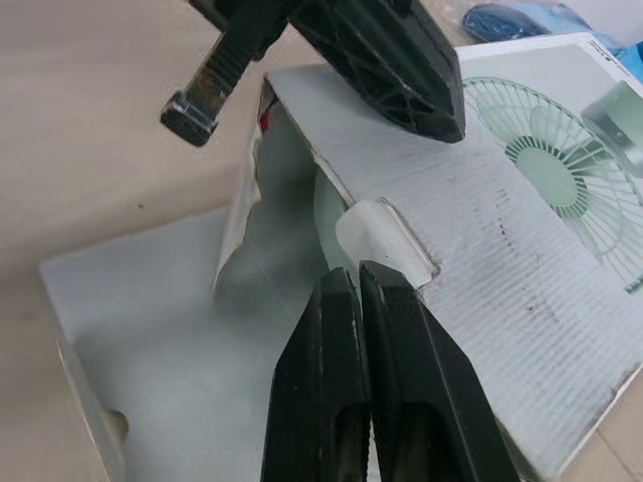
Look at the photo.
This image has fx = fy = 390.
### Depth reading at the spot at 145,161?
20.3 cm

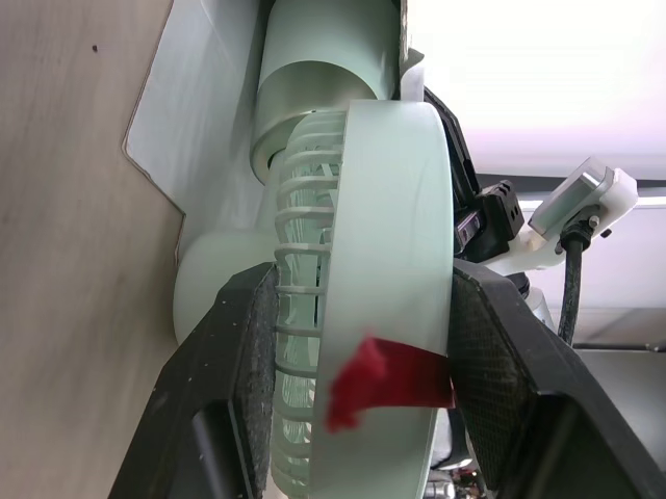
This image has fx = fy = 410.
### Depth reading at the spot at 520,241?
21.9 cm

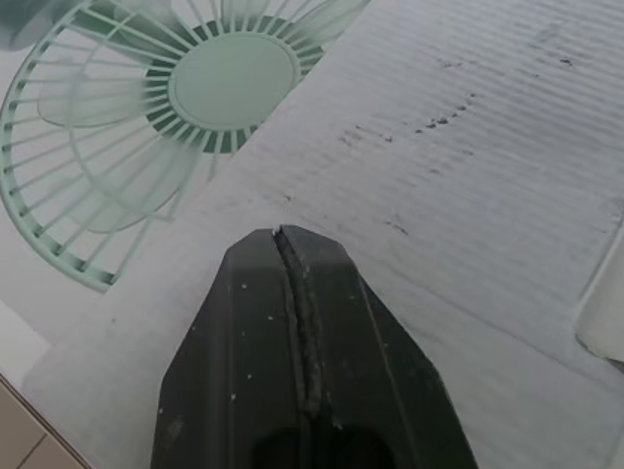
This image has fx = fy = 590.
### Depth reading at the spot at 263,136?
12.1 cm

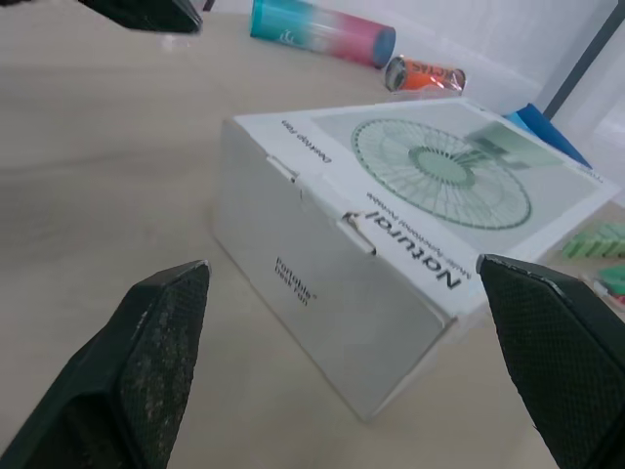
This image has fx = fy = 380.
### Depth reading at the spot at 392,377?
16.4 cm

